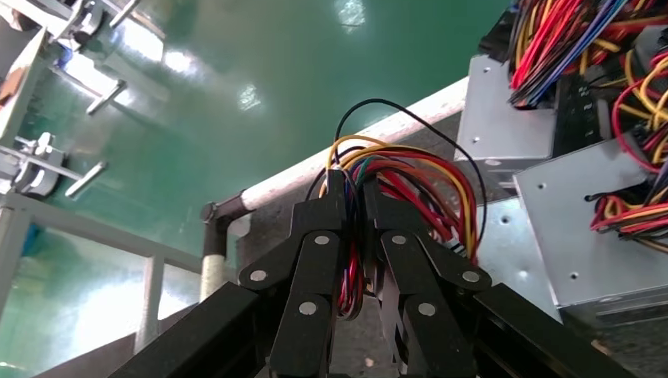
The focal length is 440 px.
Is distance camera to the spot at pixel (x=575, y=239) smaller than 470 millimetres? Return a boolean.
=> true
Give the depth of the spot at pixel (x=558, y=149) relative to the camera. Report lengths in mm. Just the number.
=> 282
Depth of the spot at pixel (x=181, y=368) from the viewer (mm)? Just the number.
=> 81
